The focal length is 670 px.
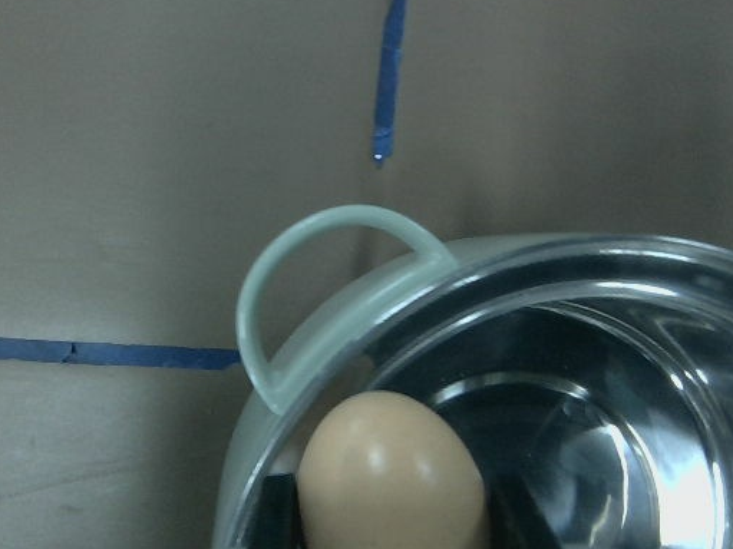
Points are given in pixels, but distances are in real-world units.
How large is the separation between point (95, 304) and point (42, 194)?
0.184 feet

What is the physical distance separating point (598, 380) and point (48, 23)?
0.945ft

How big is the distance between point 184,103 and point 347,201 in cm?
8.9

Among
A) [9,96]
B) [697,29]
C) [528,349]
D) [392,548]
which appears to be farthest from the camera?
[697,29]

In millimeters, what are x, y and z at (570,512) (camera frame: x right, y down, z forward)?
(81, 95, 267)

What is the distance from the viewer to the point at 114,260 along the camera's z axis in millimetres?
304

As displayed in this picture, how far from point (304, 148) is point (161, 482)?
0.559 feet

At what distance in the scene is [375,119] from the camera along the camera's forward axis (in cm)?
32.0

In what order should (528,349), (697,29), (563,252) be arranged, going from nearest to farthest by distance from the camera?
(563,252) → (528,349) → (697,29)

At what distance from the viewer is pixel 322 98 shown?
318mm

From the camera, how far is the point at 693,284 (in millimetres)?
216

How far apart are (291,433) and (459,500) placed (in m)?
0.048

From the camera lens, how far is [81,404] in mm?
301

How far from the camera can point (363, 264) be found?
317 mm

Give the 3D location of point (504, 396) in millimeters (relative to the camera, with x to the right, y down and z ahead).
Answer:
(54, 48, 266)

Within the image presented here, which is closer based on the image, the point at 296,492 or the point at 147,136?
the point at 296,492

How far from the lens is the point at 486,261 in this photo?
18.8cm

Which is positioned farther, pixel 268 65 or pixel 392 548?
pixel 268 65

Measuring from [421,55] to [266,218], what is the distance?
0.109m

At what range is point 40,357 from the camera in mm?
299

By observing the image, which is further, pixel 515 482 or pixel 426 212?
pixel 426 212

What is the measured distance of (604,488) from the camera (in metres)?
0.269

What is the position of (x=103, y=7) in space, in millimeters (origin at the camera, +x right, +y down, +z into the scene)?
(-122, -124, 305)
